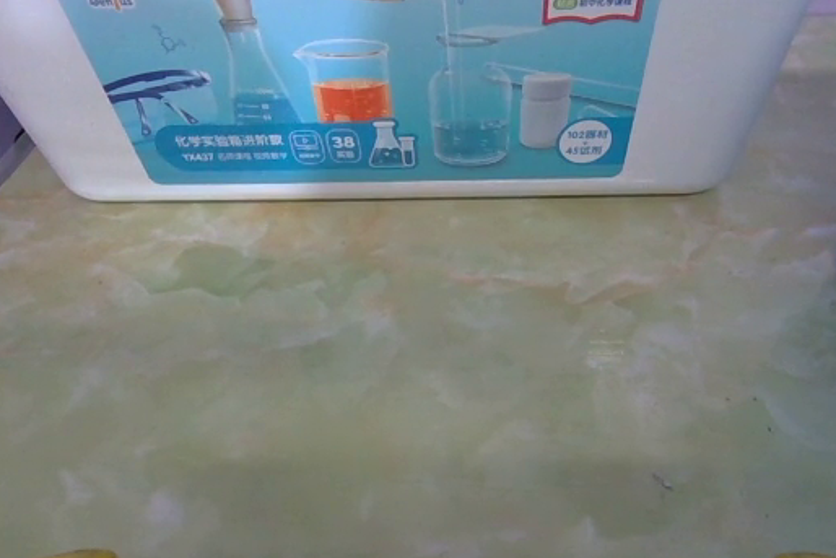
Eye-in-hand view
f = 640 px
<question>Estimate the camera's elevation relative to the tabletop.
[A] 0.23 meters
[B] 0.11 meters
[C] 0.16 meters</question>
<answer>C</answer>
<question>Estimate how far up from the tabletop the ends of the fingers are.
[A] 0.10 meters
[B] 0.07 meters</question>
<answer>B</answer>
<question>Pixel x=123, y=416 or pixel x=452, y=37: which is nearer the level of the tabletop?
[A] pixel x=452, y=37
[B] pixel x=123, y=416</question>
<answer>B</answer>
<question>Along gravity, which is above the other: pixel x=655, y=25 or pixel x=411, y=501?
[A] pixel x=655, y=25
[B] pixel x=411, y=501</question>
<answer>A</answer>
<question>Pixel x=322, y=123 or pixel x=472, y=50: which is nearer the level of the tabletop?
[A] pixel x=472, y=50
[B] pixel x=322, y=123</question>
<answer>B</answer>
